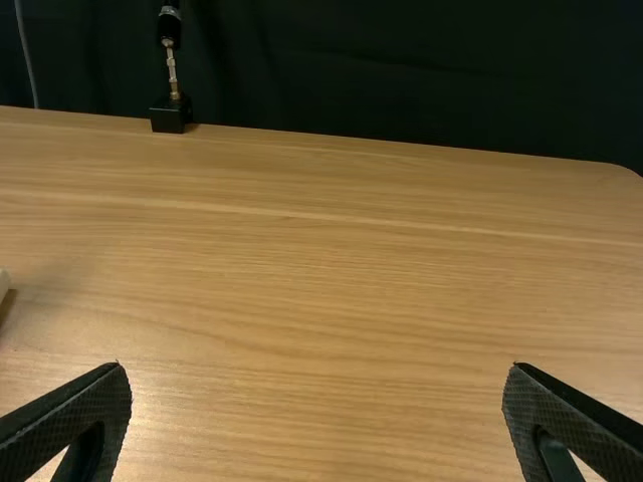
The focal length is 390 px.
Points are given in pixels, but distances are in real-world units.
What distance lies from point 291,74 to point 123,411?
0.656 metres

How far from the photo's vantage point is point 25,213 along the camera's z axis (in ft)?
1.255

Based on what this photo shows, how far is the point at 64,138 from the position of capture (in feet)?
1.724

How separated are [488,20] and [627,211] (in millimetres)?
337

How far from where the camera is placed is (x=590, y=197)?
0.502 m

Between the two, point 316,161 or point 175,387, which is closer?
point 175,387

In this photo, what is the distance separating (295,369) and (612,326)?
10.38 inches

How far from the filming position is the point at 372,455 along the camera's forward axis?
0.726 feet

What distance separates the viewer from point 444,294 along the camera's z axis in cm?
33.3

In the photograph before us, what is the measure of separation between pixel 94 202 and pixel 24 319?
0.163m

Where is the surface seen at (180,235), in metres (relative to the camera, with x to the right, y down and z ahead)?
(-0.129, -0.007, 0.373)

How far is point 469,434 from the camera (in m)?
0.236

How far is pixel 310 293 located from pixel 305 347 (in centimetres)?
5.6

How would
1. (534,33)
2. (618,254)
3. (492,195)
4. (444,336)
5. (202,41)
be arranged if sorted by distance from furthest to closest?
(202,41) → (534,33) → (492,195) → (618,254) → (444,336)

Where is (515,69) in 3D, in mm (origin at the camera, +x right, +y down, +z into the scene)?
(317, -274, 610)

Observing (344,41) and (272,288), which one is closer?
(272,288)

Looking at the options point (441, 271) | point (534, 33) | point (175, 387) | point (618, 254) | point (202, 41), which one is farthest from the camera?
point (202, 41)

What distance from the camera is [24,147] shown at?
1.622 ft

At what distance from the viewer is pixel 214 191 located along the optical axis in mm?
442

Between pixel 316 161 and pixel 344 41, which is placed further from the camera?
pixel 344 41

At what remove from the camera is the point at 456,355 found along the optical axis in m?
0.282

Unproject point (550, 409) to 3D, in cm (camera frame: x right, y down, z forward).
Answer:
(4.6, 3.3, 7.6)

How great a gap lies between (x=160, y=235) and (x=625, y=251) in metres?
0.478
